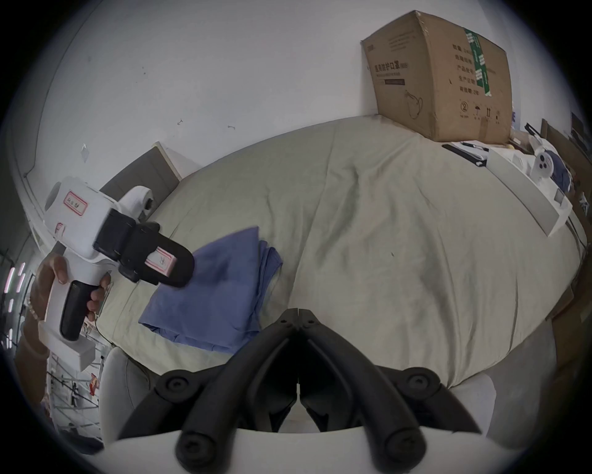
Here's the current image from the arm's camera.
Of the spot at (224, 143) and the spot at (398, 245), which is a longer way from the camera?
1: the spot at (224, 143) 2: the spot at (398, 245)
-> 1
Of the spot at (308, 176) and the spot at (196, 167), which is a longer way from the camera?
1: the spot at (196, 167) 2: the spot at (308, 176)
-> 1
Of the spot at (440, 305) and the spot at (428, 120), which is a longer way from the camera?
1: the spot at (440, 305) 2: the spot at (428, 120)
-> 2
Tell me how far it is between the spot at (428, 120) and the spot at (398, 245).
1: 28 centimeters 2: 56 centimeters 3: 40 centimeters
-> 2
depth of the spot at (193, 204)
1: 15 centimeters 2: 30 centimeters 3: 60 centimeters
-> 3
